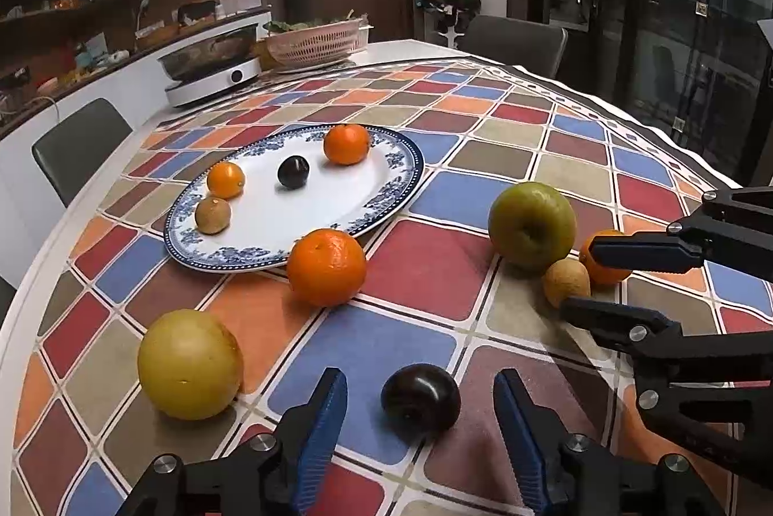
Tell me how wide the dark plum at column 421, row 402 is. Measure in centimeters. A rough figure will do. Digits only.
Answer:
3
depth from camera for the dark plum at column 421, row 402
Measure in centimeters. A rough figure will do. Digits only.
Answer:
12
whats closer to the camera the pan at column 210, row 52 or the blue-rimmed plate at column 404, row 180
Answer:
blue-rimmed plate
quick check: the yellow pear at column 189, row 365 or the pink basket at column 316, row 43 closer to cam?
Answer:
yellow pear
